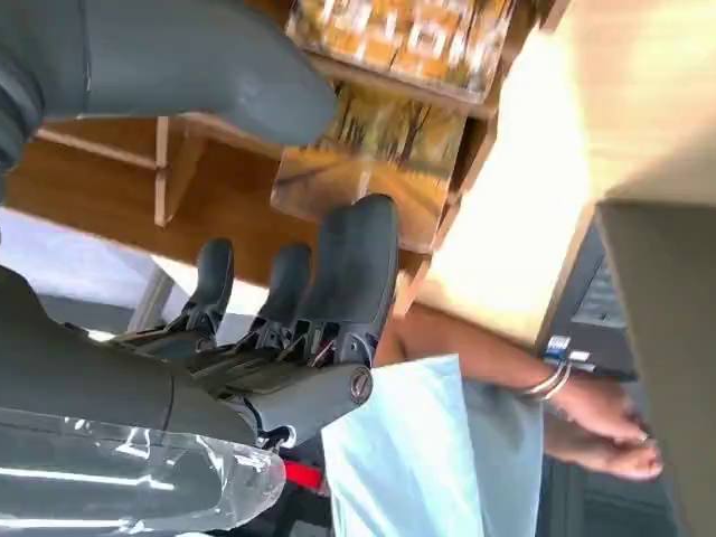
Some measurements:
Tell which is farther away: the yellow-toned card at (370, 168) or the point at (591, 45). Answer: the point at (591, 45)
What's the camera's distance to the point at (528, 145) in cm? Answer: about 28.8 cm
Which is closest to the camera between the point at (241, 158) and the point at (501, 158)? Answer: the point at (241, 158)
